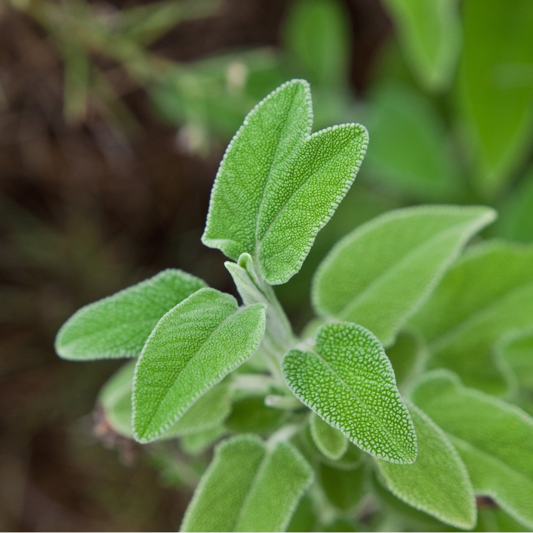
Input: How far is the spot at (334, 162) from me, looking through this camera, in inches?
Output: Somewhere near 6.2 in.
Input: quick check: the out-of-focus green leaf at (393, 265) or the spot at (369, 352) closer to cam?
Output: the spot at (369, 352)
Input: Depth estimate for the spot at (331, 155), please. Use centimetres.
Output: About 15.8 cm from the camera.
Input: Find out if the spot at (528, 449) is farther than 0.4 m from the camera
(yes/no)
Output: No.
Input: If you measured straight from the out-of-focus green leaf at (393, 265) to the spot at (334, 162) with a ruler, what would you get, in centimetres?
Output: ~4.6 cm
